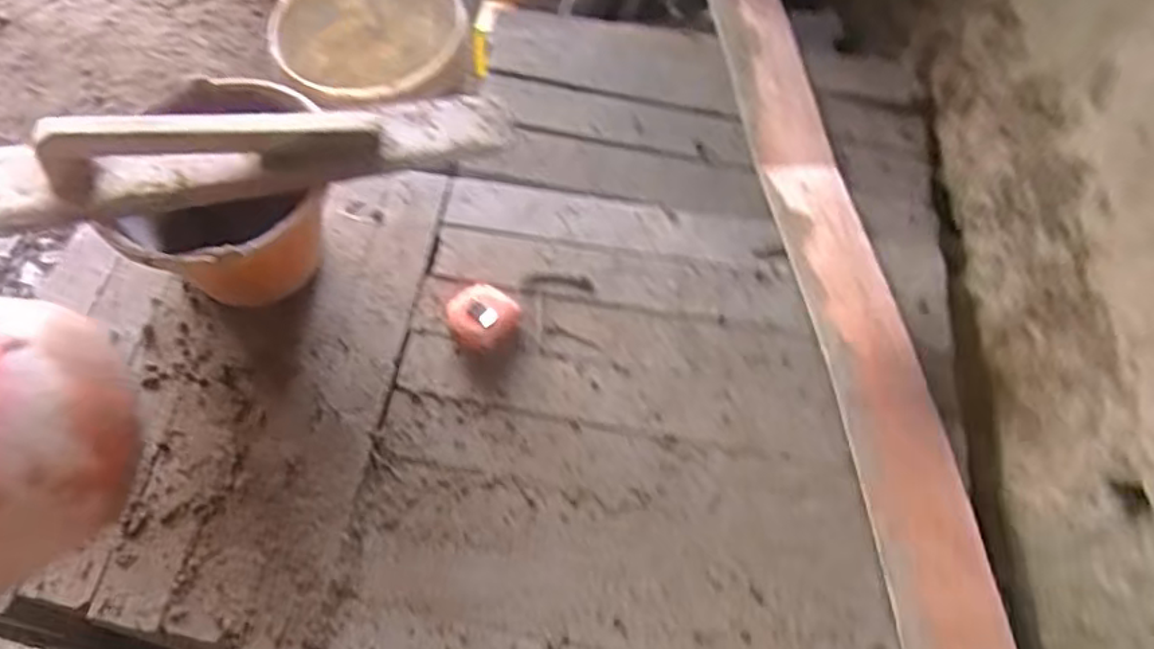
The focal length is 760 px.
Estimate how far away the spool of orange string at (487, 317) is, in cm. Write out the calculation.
Endpoints: (444, 316), (521, 316)
Actual size ≈ 8.8 cm
Apparent size = 521 − 444 = 77 px
Distance = focal length × actual size ÷ apparent size = 760 × 8.8 ÷ 77 = 86.9 cm
